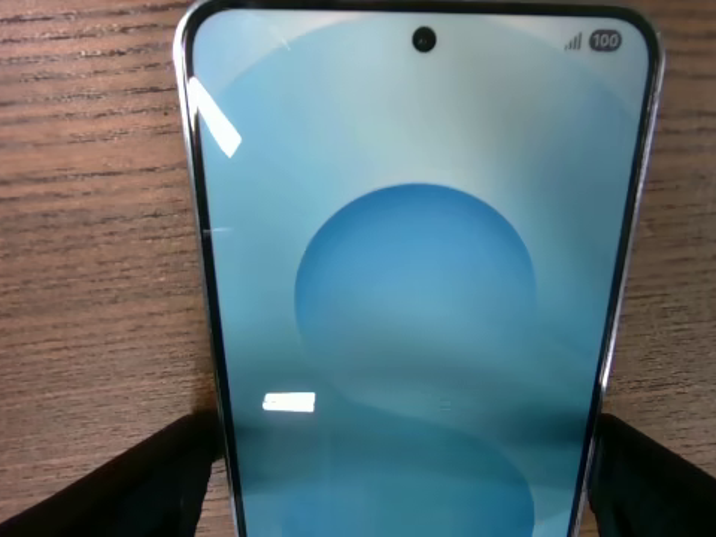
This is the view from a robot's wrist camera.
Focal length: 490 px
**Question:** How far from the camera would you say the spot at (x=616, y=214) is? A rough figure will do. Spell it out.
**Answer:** Three inches.

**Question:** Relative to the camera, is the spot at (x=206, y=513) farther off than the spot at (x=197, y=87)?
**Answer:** Yes.

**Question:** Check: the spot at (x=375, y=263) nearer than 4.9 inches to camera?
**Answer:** Yes.

